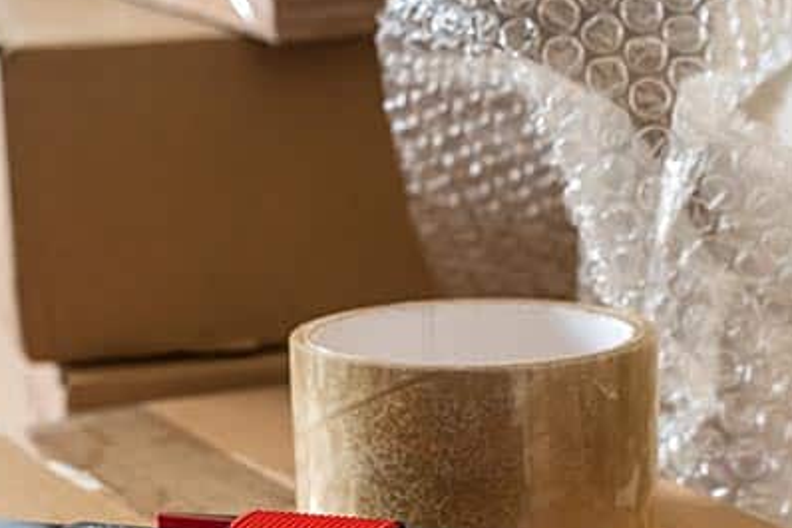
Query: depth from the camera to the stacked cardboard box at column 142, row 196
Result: Approximately 1.226 metres.
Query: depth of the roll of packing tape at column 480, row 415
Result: Approximately 0.894 metres.
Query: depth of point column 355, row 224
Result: Approximately 1.247 metres.
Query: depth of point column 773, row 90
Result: Approximately 1.042 metres.
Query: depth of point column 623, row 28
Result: Approximately 1.056 metres.
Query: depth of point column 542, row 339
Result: Approximately 0.971 metres.
